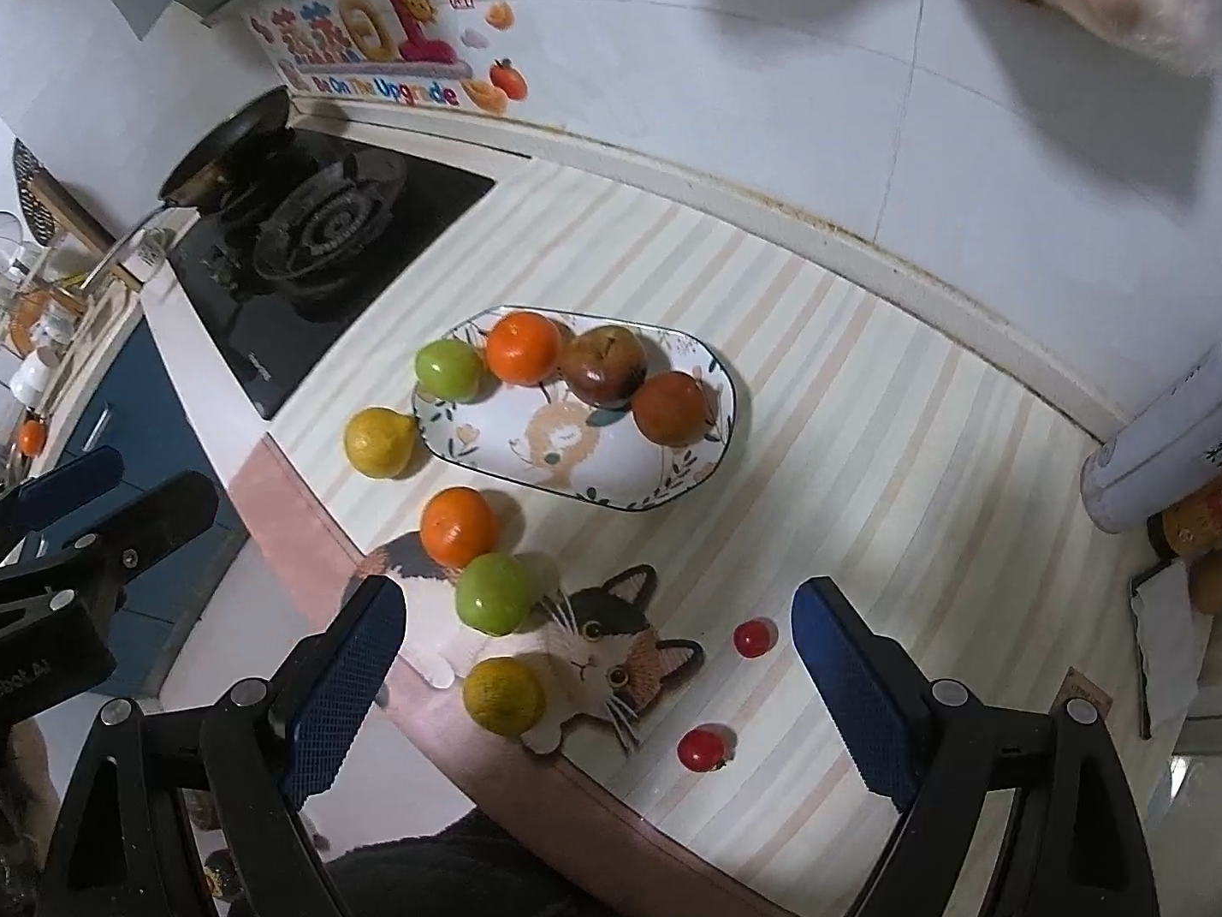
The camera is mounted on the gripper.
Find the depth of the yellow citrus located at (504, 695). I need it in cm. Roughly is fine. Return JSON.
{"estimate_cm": 31}
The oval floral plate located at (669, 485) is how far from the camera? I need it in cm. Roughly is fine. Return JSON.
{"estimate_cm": 39}
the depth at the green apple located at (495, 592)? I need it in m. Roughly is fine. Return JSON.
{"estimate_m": 0.35}
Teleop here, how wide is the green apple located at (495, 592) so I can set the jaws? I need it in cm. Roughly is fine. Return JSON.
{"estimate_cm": 6}
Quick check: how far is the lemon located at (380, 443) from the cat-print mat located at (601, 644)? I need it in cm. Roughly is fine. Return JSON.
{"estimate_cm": 24}
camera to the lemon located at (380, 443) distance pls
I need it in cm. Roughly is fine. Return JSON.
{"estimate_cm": 41}
